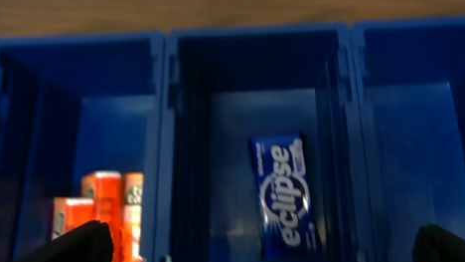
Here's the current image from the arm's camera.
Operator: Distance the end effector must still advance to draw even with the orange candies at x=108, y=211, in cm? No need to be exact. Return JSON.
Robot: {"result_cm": 8}
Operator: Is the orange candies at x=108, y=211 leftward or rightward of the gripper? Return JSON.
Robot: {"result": "left"}
